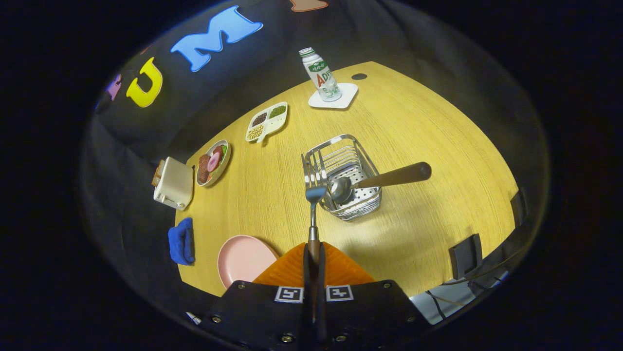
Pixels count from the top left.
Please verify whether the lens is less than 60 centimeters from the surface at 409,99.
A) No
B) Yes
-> B) Yes
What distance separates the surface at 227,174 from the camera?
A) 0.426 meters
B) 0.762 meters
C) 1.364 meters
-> A) 0.426 meters
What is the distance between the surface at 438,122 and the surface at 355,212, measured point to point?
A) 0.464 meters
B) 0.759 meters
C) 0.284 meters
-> C) 0.284 meters
